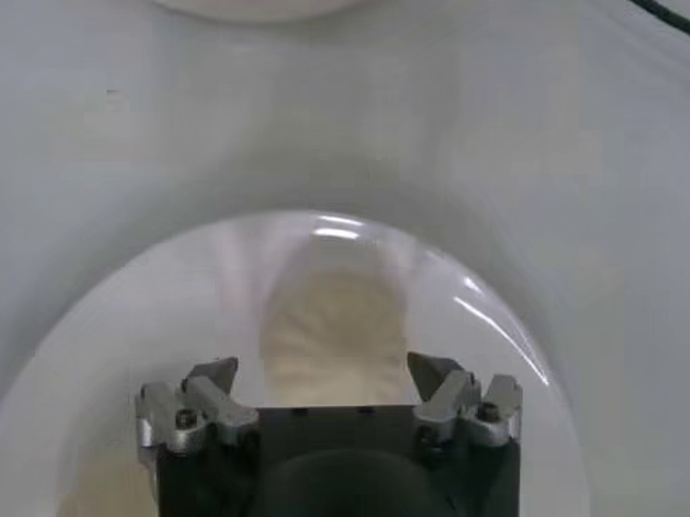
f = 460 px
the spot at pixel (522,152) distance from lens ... 322 millimetres.
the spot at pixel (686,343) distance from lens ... 324 millimetres.
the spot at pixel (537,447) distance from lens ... 269 millimetres.
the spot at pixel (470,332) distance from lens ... 271 millimetres.
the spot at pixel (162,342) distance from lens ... 240 millimetres.
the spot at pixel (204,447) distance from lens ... 146 millimetres.
